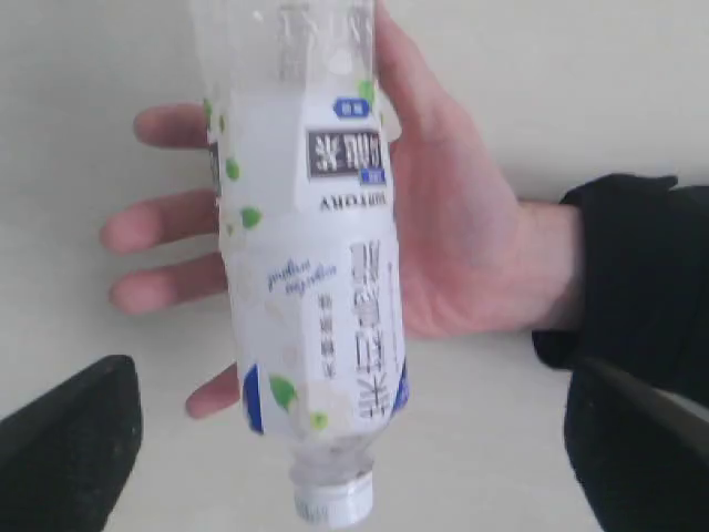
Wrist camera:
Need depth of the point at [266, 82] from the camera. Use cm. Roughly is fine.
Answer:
13
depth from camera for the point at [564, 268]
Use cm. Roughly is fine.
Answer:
22
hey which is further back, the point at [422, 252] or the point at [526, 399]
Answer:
point at [526, 399]
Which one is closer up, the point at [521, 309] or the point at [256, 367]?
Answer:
point at [256, 367]
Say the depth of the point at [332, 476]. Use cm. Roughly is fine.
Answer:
14
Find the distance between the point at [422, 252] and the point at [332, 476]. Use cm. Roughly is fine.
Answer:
9
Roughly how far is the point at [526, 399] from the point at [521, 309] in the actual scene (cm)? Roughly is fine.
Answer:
11
